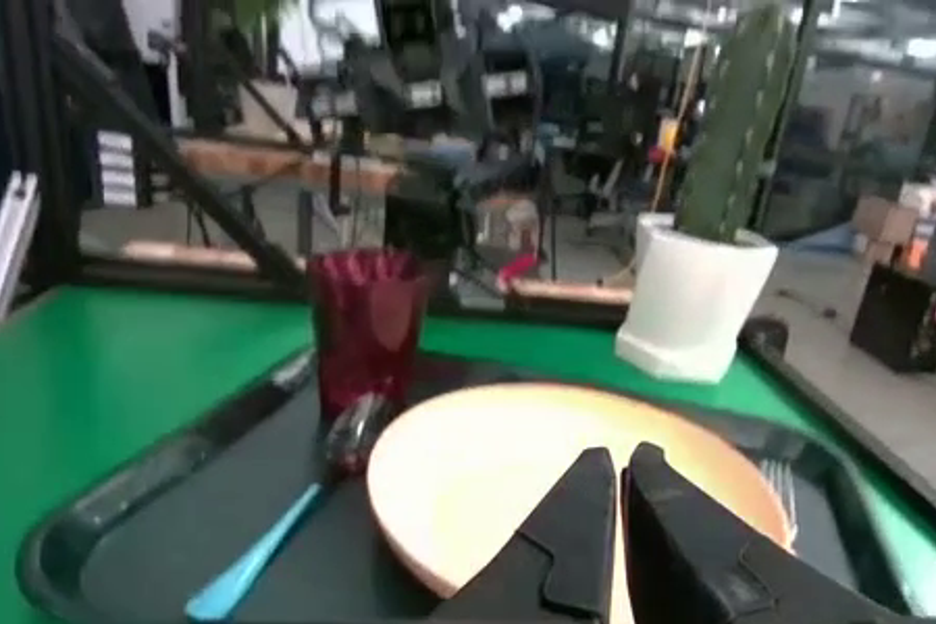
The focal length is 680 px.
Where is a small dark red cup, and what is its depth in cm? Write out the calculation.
Location: (369, 281)
Edges: (316, 338), (420, 329)
Span in pixels = sqrt((420 - 316)**2 + (338 - 329)**2) = 104 px
Actual span ~ 6.9 cm
Depth = focal length * actual span / span in pixels = 680 * 6.9 / 104 = 45.1 cm
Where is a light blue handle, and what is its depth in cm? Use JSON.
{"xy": [211, 604], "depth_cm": 32.6}
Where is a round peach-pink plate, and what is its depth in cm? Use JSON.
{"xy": [475, 454], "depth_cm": 46.5}
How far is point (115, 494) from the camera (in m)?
0.374
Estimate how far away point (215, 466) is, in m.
0.447
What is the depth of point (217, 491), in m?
0.423
